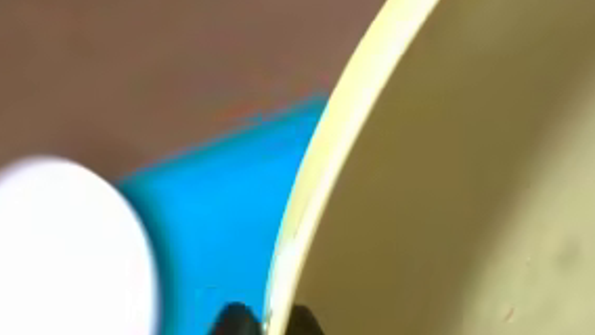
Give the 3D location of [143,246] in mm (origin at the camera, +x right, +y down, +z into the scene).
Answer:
(-95, 48, 421)

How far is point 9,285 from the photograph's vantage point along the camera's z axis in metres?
0.48

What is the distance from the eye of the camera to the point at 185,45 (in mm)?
481

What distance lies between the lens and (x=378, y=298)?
10.5cm

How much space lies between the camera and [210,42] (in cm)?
46.7

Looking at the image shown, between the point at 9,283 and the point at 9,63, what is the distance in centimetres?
20.6

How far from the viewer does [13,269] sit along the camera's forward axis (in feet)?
1.58

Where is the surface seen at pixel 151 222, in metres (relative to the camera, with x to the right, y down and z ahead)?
(-0.095, 0.035, 0.443)

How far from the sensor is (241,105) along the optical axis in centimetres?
43.9

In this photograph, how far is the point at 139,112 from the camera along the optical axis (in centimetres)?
48.5

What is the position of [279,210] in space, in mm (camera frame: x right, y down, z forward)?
(-11, 24, 401)

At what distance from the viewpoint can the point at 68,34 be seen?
55.2 cm

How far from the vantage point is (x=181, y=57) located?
0.48 meters
